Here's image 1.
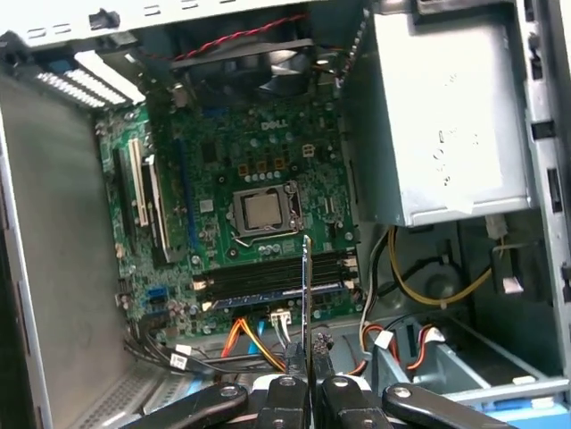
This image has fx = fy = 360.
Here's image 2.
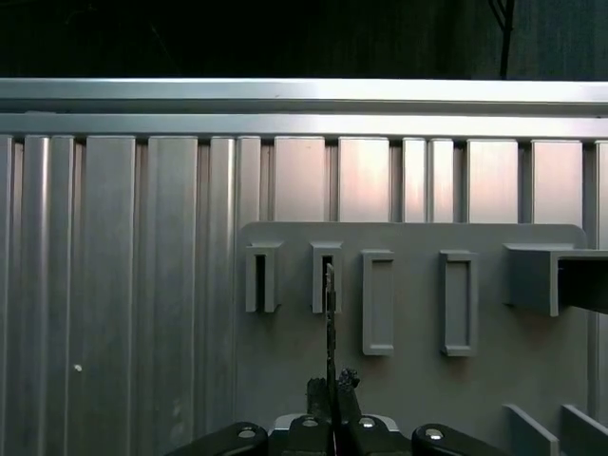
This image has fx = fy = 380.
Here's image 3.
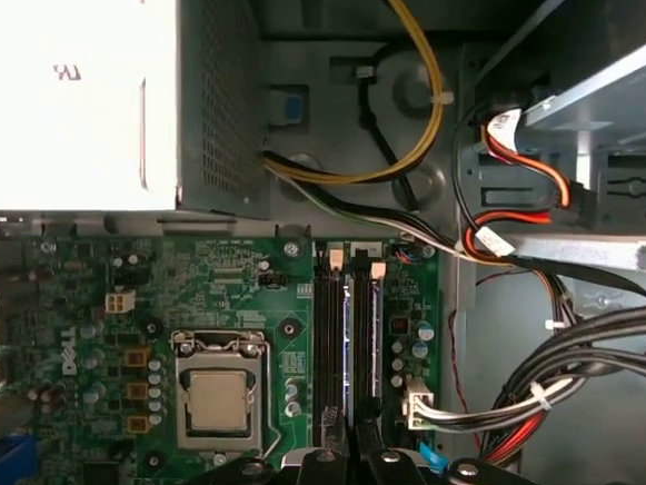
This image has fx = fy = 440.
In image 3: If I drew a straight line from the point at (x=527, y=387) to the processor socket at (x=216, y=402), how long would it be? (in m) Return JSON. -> {"result_m": 0.154}
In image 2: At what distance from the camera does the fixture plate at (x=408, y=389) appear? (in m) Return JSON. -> {"result_m": 0.222}
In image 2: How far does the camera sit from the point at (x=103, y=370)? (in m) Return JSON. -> {"result_m": 0.231}
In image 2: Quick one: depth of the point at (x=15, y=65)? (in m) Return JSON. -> {"result_m": 1.089}
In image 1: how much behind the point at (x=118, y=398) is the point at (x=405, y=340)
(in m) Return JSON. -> {"result_m": 0.069}
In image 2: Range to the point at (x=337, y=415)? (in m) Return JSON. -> {"result_m": 0.127}
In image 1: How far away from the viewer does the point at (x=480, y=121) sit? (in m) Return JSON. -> {"result_m": 0.213}
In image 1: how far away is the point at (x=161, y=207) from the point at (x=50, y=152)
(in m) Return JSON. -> {"result_m": 0.105}
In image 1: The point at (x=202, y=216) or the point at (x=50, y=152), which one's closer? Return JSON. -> {"result": "point at (x=50, y=152)"}
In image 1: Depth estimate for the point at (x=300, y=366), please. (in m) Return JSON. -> {"result_m": 0.123}
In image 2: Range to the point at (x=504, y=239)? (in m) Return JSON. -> {"result_m": 0.222}
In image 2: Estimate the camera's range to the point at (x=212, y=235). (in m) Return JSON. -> {"result_m": 0.230}
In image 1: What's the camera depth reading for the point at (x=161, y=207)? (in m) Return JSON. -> {"result_m": 0.288}
